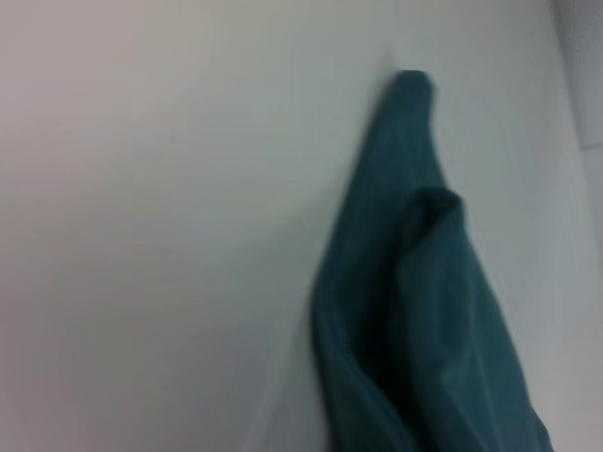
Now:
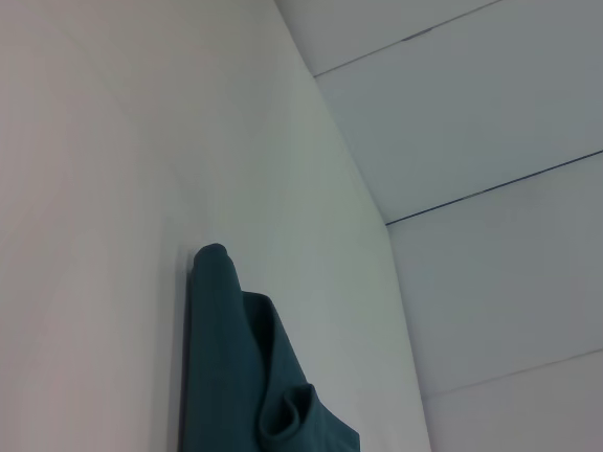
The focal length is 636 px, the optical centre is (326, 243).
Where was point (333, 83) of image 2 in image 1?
[599, 155]
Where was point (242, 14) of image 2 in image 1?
[536, 70]
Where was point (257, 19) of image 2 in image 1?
[545, 78]
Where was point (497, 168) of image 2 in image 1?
out of view
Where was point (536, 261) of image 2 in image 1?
out of view
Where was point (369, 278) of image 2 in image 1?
[595, 370]
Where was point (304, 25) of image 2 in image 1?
[584, 92]
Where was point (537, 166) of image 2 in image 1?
out of view
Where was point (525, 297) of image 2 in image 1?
out of view
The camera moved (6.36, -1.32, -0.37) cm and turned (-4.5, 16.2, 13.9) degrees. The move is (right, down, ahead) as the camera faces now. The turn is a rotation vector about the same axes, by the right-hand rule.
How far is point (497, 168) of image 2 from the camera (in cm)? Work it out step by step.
Same point in image 1: out of view, so can't triangulate
Estimated depth ≈ 118.9 cm
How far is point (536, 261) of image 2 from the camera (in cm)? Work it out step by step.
Same point in image 1: out of view, so can't triangulate
Estimated depth ≈ 108.9 cm
